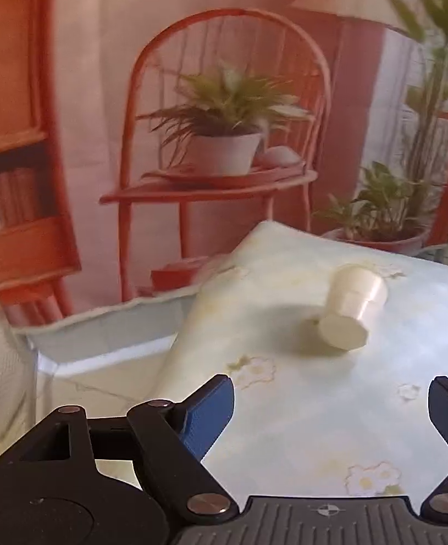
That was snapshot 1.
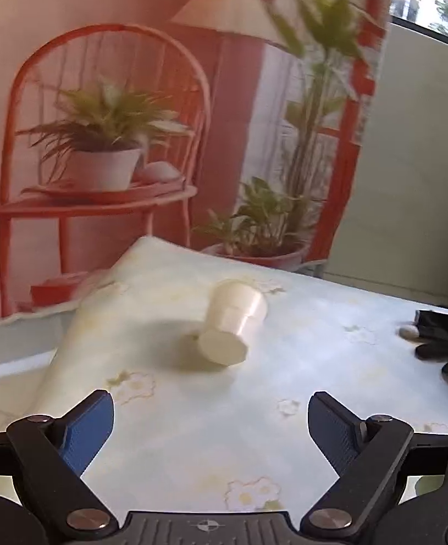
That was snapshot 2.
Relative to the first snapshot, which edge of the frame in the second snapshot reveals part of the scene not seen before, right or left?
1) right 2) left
1)
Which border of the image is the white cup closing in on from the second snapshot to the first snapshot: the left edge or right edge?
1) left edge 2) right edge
2)
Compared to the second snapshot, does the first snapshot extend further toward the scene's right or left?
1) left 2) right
1)
